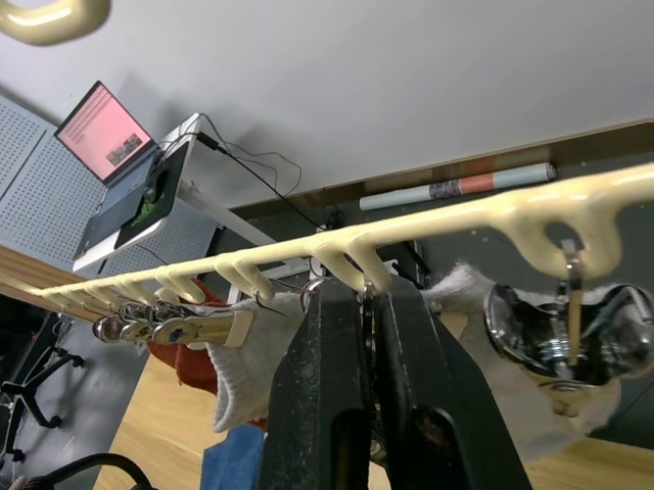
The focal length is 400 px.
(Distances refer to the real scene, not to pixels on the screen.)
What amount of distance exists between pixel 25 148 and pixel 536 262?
1.739m

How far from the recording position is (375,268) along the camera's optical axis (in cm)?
8.5

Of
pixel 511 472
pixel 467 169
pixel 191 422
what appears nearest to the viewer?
pixel 511 472

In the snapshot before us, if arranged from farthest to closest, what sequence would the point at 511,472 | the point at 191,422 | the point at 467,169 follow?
the point at 467,169 → the point at 191,422 → the point at 511,472

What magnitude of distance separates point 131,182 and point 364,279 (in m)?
1.258

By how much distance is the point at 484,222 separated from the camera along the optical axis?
0.068m

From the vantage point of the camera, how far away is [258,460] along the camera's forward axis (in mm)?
383

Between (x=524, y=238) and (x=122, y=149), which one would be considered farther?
(x=122, y=149)

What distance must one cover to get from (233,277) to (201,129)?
1153 millimetres

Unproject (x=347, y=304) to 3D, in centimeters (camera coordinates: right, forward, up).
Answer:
(0.4, 8.0, -1.2)

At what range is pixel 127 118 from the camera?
1139 mm

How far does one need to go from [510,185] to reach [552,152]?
5.21 inches

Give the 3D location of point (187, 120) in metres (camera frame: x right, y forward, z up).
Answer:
(-0.384, 1.085, 0.331)

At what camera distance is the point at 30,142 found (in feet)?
4.562

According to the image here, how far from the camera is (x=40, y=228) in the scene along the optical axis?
1.392 m

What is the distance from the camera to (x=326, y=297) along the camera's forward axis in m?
0.082

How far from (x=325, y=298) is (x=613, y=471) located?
26.2cm

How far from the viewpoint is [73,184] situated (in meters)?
1.471

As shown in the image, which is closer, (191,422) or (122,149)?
(191,422)

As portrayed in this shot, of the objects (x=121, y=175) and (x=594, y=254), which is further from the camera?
(x=121, y=175)

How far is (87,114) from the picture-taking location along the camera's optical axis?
1180 millimetres

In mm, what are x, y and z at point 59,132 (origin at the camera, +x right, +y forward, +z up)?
(-856, 1258, 351)

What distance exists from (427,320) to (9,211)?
1675 millimetres
